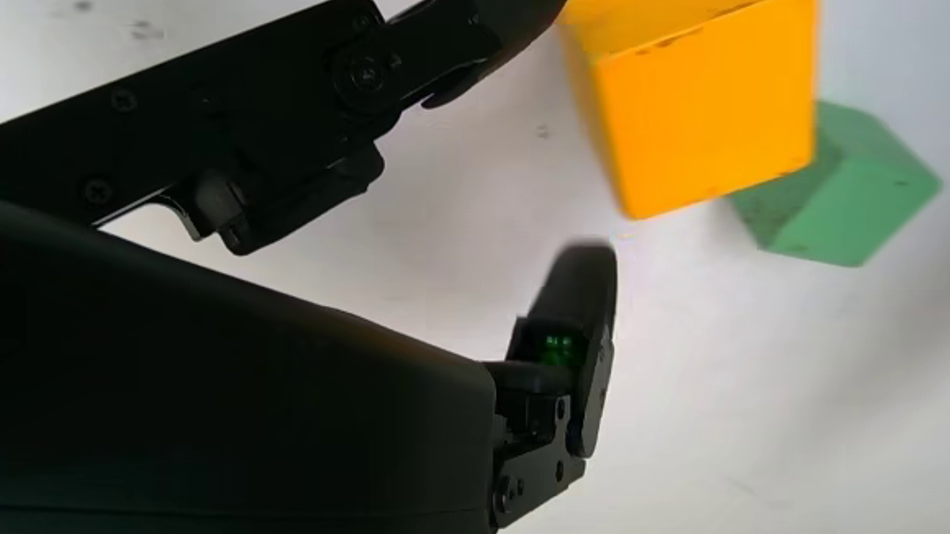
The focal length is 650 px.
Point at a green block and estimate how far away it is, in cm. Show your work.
Position in the image: (831, 212)
Opposite edges: (777, 253), (891, 133)
Span in pixels = √((891 − 777)² + (253 − 133)²) = 166 px
True span ≈ 6.6 cm
Depth = focal length × true span ÷ span in pixels = 650 × 6.6 ÷ 166 = 25.8 cm
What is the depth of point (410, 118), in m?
0.250
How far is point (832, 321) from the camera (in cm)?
37.0
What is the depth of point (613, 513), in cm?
52.3
